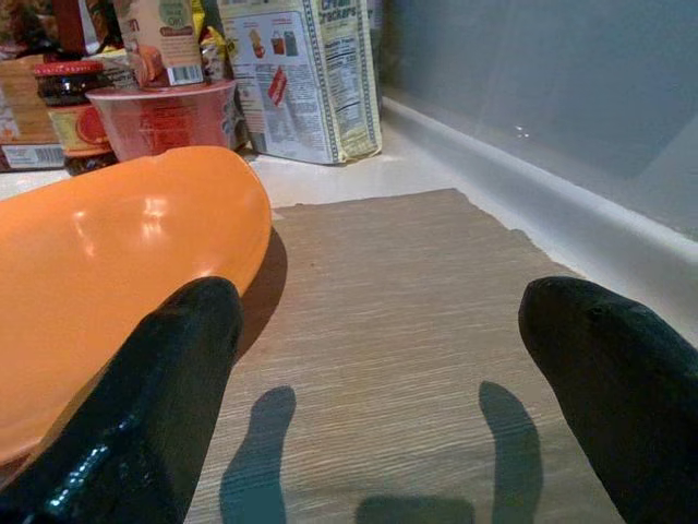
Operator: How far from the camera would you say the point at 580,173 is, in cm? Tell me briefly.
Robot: In camera coordinates, the point at 580,173 has a depth of 25.1 centimetres.
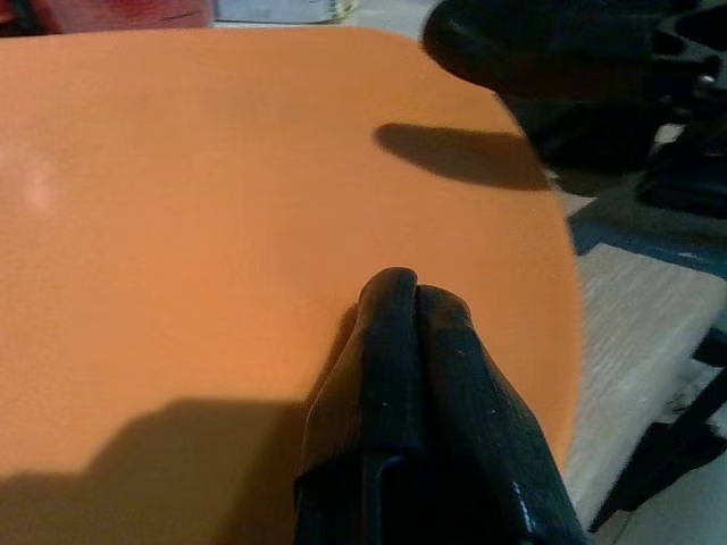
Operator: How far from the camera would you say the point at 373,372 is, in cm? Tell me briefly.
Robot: In camera coordinates, the point at 373,372 has a depth of 6.4 centimetres.
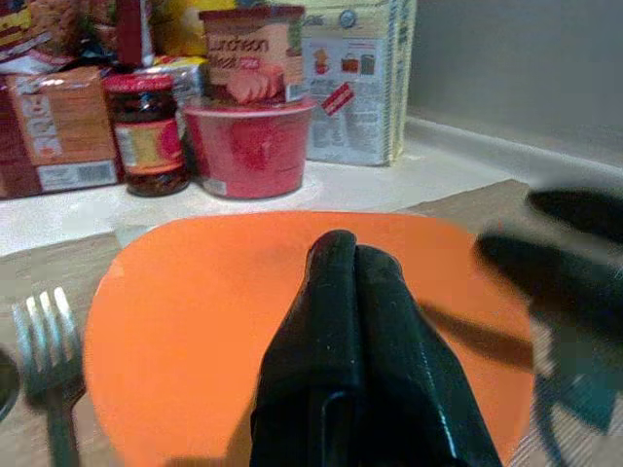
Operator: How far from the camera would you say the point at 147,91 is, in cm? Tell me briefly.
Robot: In camera coordinates, the point at 147,91 has a depth of 34.4 centimetres.
